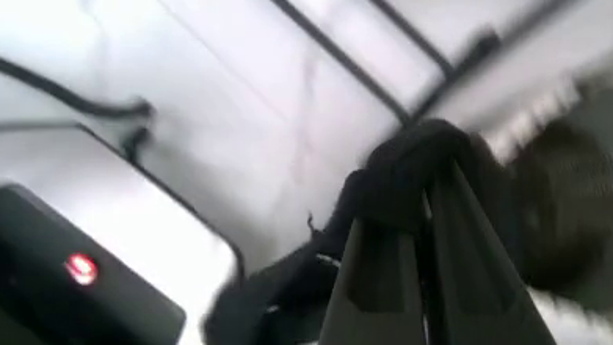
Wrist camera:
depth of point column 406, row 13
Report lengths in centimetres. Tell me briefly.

Approximately 100.5 centimeters.

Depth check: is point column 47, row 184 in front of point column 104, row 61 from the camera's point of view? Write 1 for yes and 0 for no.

1

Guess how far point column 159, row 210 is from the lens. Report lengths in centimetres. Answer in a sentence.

It's 61.9 centimeters away.

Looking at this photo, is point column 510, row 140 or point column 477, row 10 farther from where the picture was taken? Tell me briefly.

Point column 477, row 10, by depth.

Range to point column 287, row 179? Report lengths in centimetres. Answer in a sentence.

The depth is 90.8 centimeters.

